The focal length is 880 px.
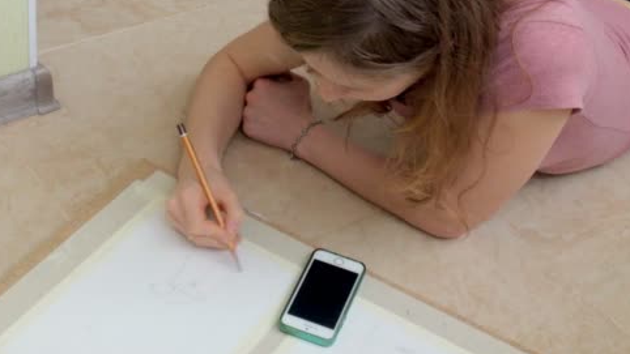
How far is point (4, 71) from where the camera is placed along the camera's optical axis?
983mm

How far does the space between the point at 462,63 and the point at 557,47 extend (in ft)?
0.35

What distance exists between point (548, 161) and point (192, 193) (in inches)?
16.4

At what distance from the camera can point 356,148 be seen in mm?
1010

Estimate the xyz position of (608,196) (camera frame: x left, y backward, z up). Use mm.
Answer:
(-352, -1066, -24)

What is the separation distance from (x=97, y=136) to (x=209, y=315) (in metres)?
0.29

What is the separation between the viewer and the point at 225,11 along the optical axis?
123cm

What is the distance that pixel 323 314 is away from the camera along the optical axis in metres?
0.84

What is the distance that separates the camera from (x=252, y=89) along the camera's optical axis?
1.06m

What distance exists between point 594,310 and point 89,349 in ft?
1.67

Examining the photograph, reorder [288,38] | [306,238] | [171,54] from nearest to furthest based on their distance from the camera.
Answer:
[288,38], [306,238], [171,54]

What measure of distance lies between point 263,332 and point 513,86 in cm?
34

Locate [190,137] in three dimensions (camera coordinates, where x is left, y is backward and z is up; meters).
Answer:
(0.14, -0.99, 0.04)

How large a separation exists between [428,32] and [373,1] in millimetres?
64

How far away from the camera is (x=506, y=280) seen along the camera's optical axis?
3.07ft

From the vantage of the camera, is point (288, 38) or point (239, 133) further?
point (239, 133)

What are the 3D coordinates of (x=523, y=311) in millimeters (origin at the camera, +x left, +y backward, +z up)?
(-213, -905, -138)

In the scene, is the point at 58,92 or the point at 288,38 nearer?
the point at 288,38

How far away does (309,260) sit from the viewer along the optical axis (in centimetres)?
89

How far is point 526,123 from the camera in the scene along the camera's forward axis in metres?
0.87

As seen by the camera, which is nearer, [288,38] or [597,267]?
[288,38]

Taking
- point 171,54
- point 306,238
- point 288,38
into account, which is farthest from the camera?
point 171,54

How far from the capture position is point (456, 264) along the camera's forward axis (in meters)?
0.95
